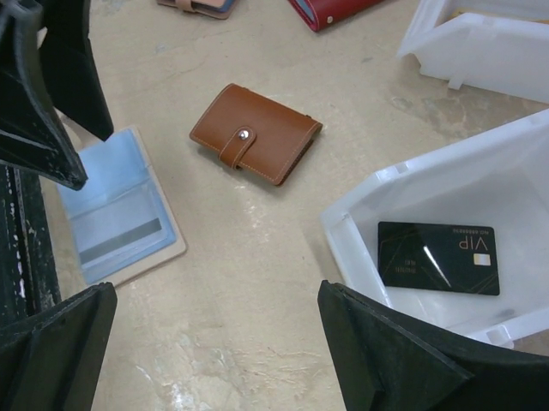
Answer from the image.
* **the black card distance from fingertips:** 22.4 cm
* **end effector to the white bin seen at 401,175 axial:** 10.2 cm
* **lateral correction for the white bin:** Right
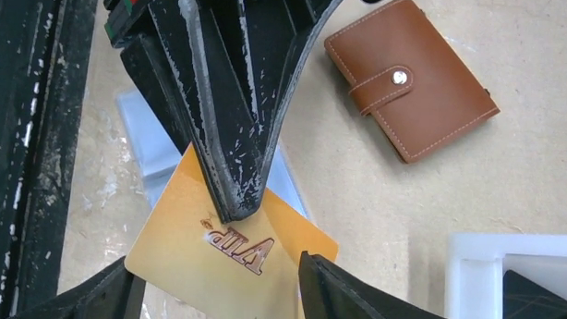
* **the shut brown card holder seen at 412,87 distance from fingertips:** 18.8 cm
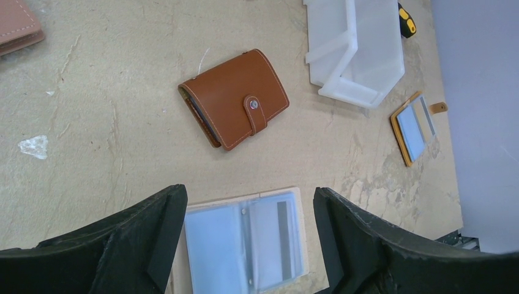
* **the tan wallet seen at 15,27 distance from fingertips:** 19.2 cm
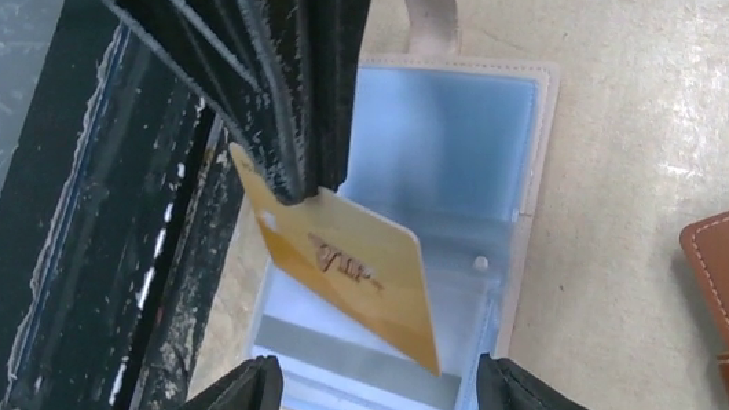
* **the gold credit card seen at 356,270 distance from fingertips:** 2.8 cm
